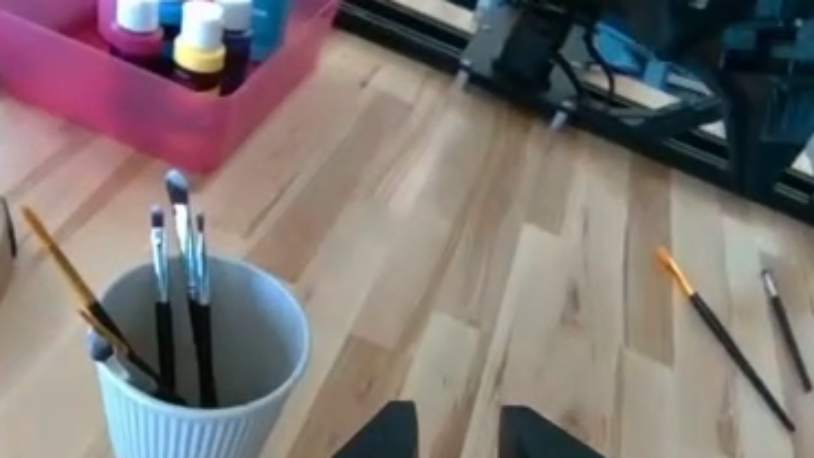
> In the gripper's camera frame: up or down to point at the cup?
Down
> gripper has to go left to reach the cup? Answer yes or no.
Yes
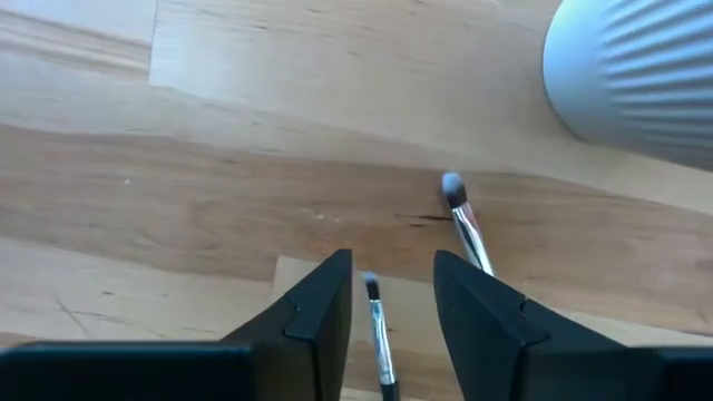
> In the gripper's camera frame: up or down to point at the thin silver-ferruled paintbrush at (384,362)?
Down
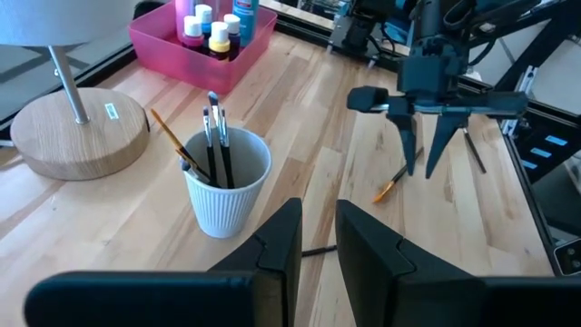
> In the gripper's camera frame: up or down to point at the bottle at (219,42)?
Up
